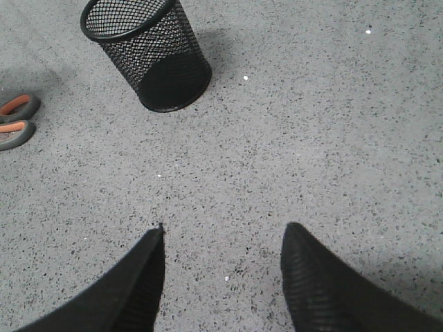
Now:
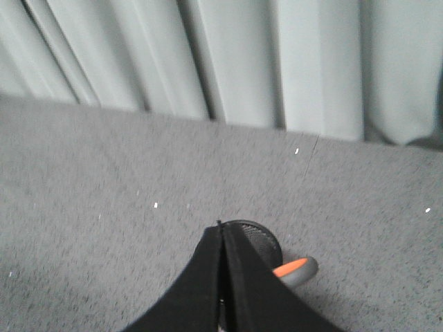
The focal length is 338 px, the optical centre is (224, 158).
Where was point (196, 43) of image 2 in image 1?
out of view
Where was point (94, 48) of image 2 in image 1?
out of view
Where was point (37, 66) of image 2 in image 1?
out of view
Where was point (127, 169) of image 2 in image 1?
[30, 23]
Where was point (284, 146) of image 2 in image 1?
out of view
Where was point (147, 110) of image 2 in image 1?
out of view
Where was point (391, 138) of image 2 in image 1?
out of view
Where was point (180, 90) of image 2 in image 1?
out of view
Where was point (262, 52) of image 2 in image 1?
out of view
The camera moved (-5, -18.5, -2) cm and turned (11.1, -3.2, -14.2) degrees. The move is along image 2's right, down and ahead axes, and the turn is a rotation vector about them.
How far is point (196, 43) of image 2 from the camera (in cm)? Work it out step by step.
Match in image 1: out of view, so can't triangulate
Depth by eye: about 58.4 cm
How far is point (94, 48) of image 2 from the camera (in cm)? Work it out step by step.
Match in image 1: out of view, so can't triangulate
Depth by eye: about 64.9 cm
